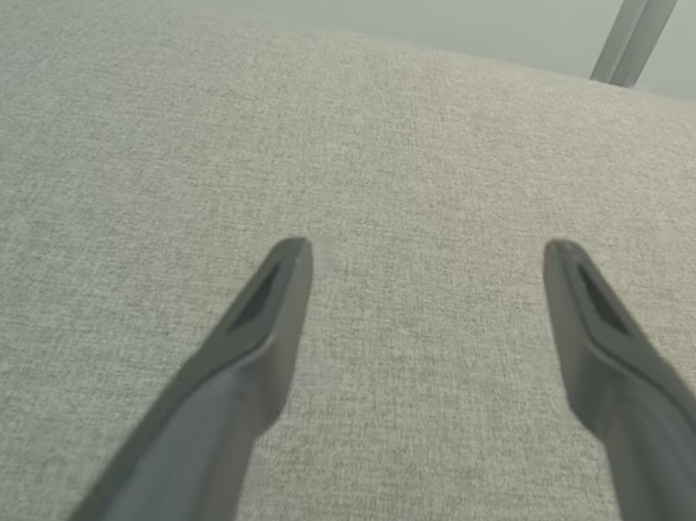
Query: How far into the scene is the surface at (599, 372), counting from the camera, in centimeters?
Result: 7.4 cm
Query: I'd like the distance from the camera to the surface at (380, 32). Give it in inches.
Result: 27.6 in
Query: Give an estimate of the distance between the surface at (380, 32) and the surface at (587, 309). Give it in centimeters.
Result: 68.6 cm
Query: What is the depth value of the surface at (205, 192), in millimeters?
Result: 247 mm
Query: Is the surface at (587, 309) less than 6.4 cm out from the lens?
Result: no
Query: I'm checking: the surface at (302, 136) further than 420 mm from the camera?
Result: no
